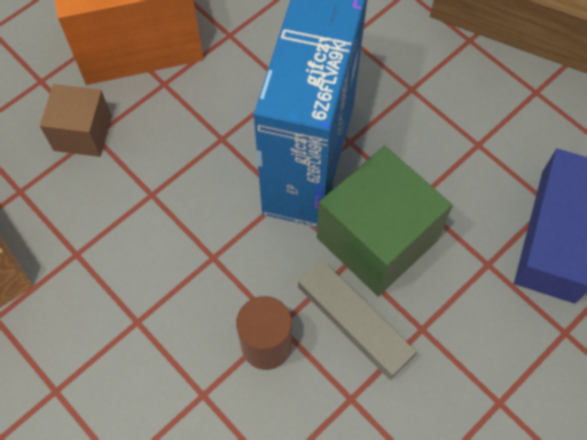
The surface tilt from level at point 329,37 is 0°.
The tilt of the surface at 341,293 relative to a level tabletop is 0°.
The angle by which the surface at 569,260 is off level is 0°.
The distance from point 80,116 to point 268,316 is 6 in.
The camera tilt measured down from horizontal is 65°.
